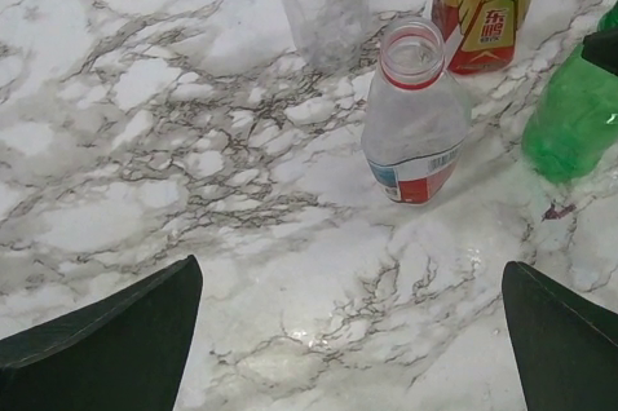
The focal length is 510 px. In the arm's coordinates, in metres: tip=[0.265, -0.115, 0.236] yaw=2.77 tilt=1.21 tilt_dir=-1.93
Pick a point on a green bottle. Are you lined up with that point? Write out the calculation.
Green bottle: pixel (586, 110)
Spot straight below the gripper: (373, 339)
Offset right in the picture ≈ 0.129 m
Offset up in the picture ≈ 0.122 m
Picture right, in the arm's axes = (cos(yaw), sin(yaw)) = (cos(2.77), sin(2.77)) = (-0.932, 0.363)
Picture up, in the arm's axes = (-sin(yaw), cos(yaw)) = (-0.363, -0.932)
Move = offset right · picture right + offset up · picture up = 0.129 · (-0.932, 0.363) + 0.122 · (-0.363, -0.932) = (-0.165, -0.067) m
Target = tip + move = (0.265, -0.115) + (-0.165, -0.067) = (0.100, -0.182) m
Length of the move = √((-0.165)² + (-0.067)²) = 0.178 m
Lined up (within 0.02 m)? 0.178 ≥ 0.02, so no
